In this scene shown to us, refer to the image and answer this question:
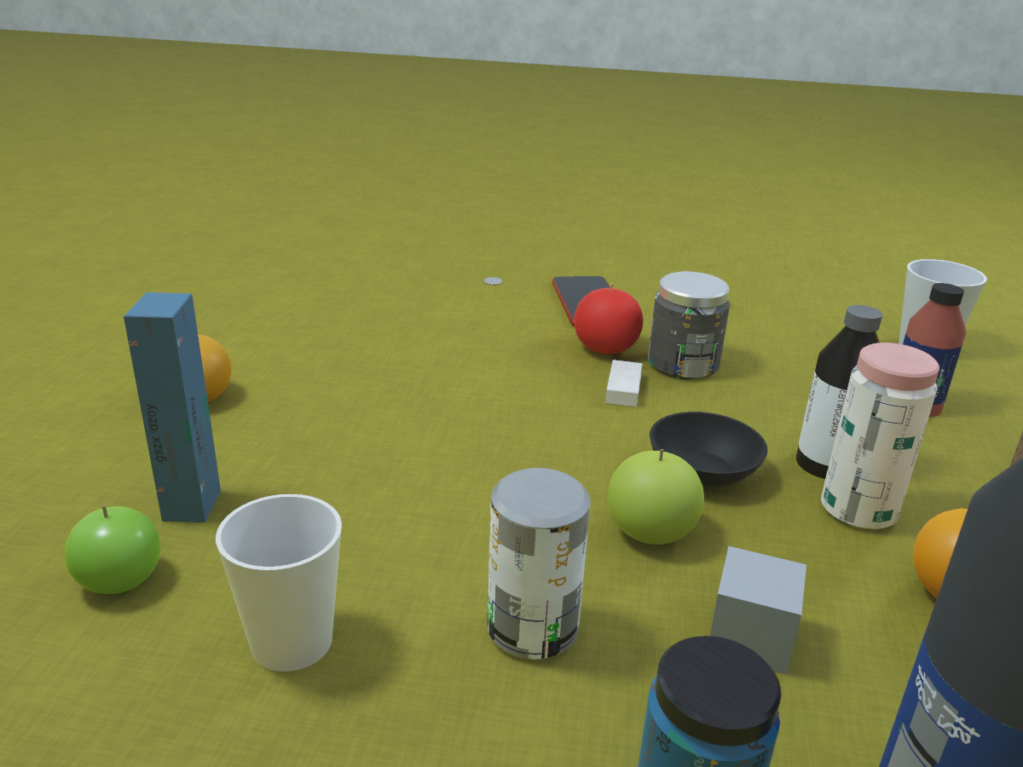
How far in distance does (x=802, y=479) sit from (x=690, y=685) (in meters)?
0.457

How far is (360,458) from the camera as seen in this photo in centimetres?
83.4

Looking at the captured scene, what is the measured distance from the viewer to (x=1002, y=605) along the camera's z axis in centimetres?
37.2

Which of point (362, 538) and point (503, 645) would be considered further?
point (362, 538)

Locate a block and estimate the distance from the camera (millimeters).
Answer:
(624, 383), 948 millimeters

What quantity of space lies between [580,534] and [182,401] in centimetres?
33.0

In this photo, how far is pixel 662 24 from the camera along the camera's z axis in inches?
113.04

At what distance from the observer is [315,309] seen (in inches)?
44.66

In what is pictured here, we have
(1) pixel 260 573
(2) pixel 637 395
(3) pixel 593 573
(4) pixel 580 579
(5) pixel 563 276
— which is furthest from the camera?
(5) pixel 563 276

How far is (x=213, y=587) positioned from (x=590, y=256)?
831mm

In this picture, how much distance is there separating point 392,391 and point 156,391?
30.7 cm

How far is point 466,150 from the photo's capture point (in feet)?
6.241

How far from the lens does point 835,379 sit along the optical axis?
789 millimetres

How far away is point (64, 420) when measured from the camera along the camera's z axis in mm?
876

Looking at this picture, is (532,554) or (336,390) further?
(336,390)

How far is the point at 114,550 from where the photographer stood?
24.85 inches

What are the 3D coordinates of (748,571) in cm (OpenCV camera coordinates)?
(16.7, 13.3, 62.6)

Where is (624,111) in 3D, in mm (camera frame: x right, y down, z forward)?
(298, -719, 2338)

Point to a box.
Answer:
(174, 404)
